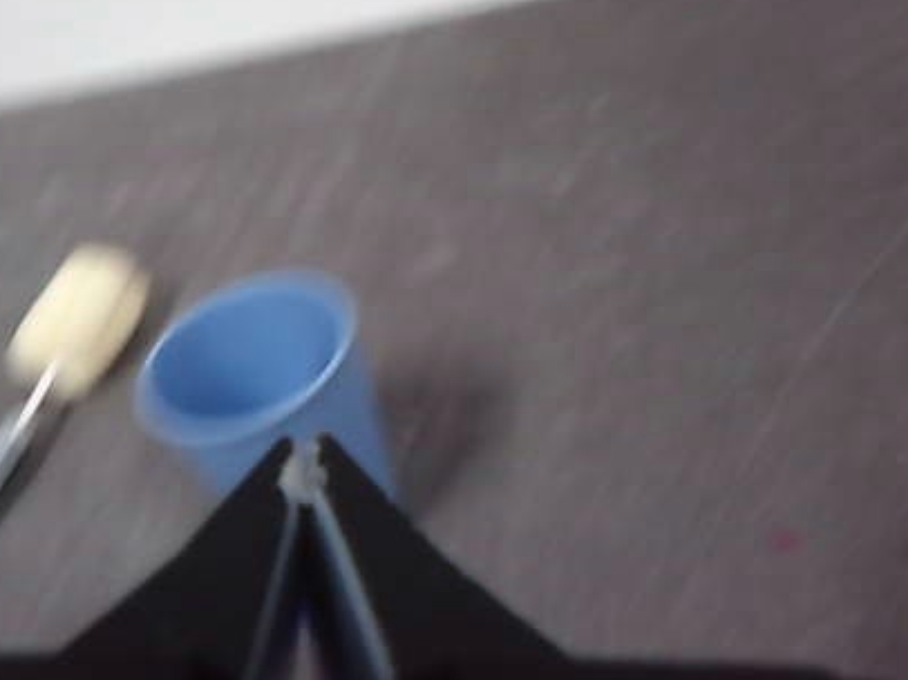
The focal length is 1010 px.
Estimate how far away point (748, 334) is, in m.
0.431
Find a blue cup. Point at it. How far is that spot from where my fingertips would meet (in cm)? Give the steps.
Where the fingertips would meet: pixel (305, 462), depth: about 13.4 cm
Blue cup: pixel (260, 365), depth: about 40.9 cm
Ahead = object depth - fingertip depth = 40.9 - 13.4 = 27.5 cm
Right of the fingertips: about -1.8 cm
Down from the fingertips: about 1.4 cm
Distance = sqrt(ahead^2 + right^2 + down^2) = sqrt(27.5^2 + (-1.8)^2 + 1.4^2) = 27.6 cm
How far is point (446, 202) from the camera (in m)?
0.585
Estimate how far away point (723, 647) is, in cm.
33.1
